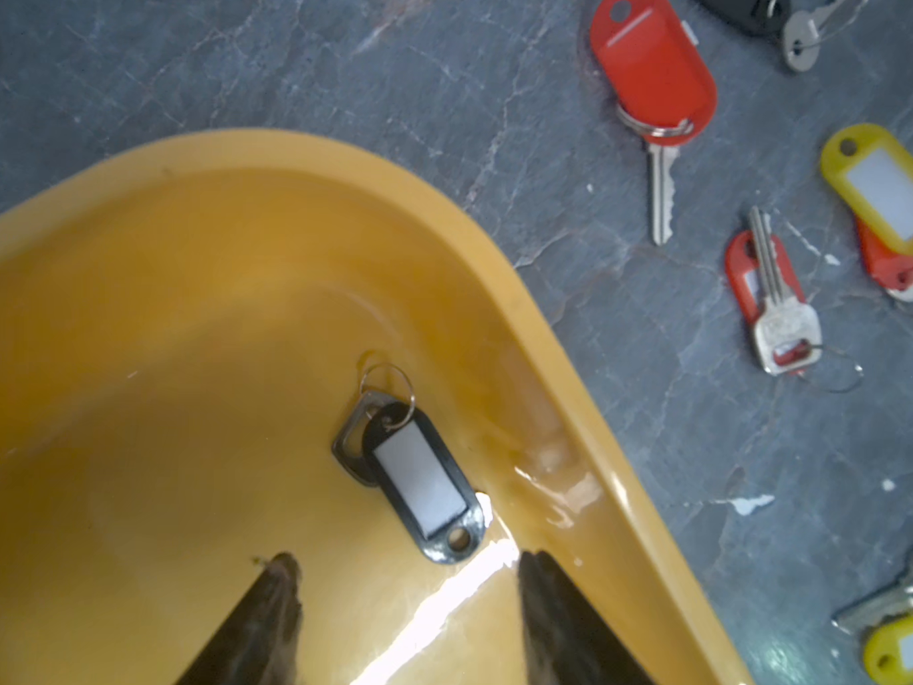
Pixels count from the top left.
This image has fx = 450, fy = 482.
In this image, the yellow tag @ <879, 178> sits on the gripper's right.
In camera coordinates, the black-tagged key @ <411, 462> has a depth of 13.0 cm.
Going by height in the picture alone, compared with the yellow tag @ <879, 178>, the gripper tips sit lower.
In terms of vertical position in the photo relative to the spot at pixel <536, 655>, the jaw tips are further up.
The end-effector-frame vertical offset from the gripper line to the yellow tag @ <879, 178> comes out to 5.8 cm up.
